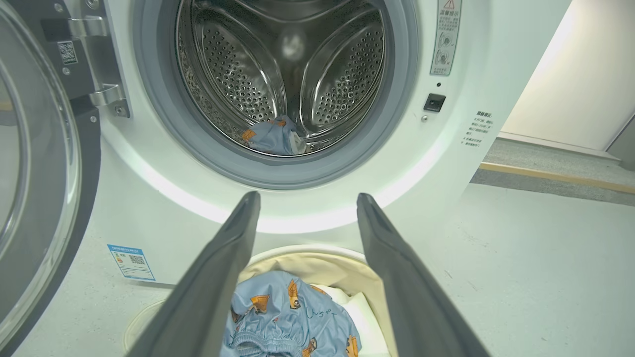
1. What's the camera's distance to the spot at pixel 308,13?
0.546 m
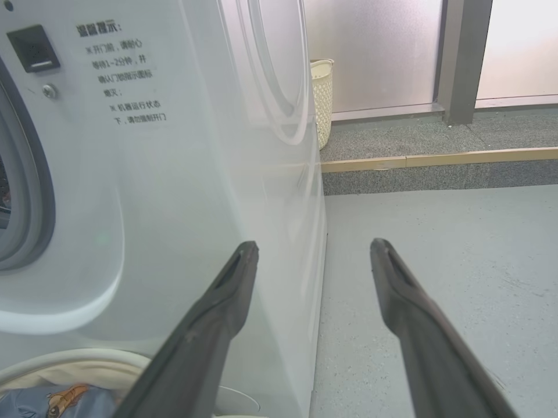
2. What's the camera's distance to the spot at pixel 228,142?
0.172 m
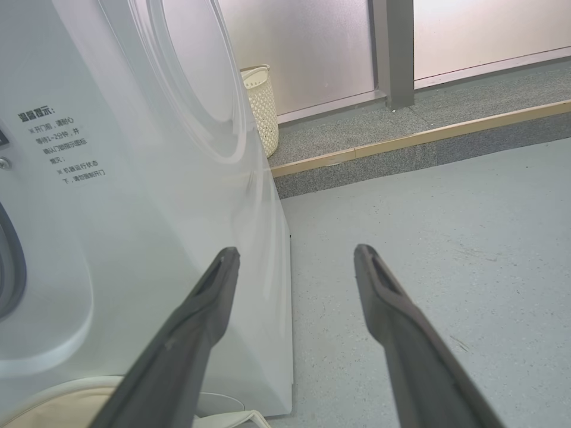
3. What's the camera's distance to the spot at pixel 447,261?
0.591 m
